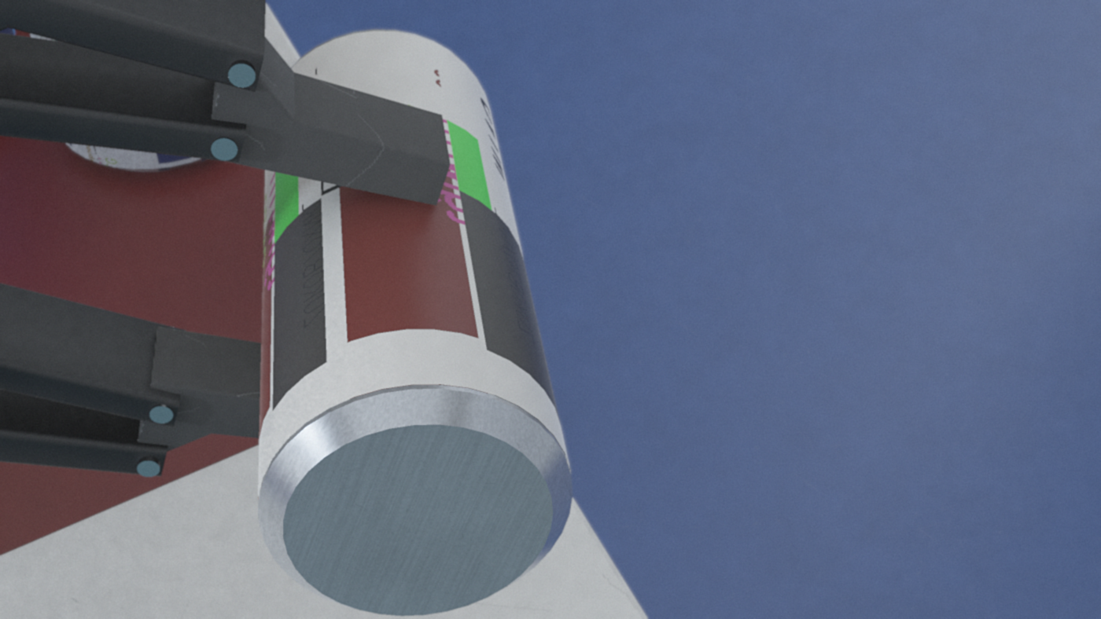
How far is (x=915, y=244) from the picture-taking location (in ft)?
4.961

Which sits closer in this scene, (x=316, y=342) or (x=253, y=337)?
(x=316, y=342)

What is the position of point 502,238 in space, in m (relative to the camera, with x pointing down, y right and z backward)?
(-0.014, -0.009, -0.281)

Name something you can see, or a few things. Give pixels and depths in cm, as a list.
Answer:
- can [405, 365]: 23.4 cm

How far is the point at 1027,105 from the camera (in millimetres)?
1688

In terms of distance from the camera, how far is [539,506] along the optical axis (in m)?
0.243

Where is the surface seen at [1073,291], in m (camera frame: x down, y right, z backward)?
(-0.019, 0.527, -1.464)

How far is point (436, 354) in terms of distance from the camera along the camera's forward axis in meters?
0.236

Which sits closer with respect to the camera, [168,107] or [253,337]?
[168,107]

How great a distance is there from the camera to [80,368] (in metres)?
0.285

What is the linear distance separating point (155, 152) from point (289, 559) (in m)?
0.075

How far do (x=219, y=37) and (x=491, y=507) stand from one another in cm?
9.2

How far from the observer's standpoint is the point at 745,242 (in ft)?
4.962

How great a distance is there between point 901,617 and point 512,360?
1.014 meters

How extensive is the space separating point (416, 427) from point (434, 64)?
118 mm

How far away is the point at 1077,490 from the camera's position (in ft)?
4.202

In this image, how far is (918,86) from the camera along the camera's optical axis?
5.619 ft

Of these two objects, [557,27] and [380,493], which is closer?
[380,493]
